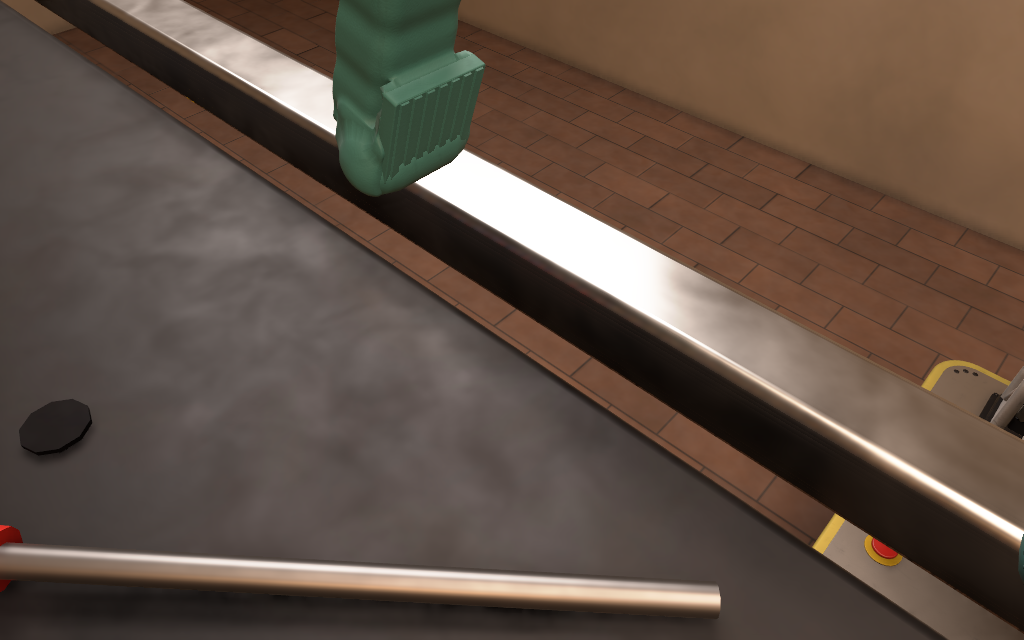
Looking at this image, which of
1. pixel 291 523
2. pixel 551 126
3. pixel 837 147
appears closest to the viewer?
pixel 291 523

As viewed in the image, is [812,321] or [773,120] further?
[773,120]

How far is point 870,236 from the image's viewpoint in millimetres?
1890

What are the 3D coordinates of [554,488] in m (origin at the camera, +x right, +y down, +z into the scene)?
(0.022, 0.086, 0.376)

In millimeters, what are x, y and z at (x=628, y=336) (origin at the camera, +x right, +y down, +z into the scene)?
(63, 9, 399)

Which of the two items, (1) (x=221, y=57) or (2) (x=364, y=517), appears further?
(1) (x=221, y=57)

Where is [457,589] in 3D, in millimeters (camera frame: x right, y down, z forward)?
(-24, 118, 321)

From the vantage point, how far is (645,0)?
2.215 m

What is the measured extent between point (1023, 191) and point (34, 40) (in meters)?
2.009

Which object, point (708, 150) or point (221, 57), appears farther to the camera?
point (708, 150)

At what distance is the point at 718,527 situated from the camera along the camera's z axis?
1.186 feet

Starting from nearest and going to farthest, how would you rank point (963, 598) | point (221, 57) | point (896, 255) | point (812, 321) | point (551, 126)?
point (221, 57)
point (963, 598)
point (812, 321)
point (896, 255)
point (551, 126)

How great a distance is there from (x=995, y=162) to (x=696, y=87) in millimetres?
834

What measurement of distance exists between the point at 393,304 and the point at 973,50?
1783 mm

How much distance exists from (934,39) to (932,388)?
101.8 centimetres

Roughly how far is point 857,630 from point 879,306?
1555 millimetres

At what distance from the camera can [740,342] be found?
1.228ft

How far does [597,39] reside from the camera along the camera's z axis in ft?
7.916

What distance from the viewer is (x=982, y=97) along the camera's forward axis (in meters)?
1.736

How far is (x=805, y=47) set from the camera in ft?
6.430

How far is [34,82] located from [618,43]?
6.486ft

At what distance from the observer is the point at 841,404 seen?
346 mm

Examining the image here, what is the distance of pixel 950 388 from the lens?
1.167 metres
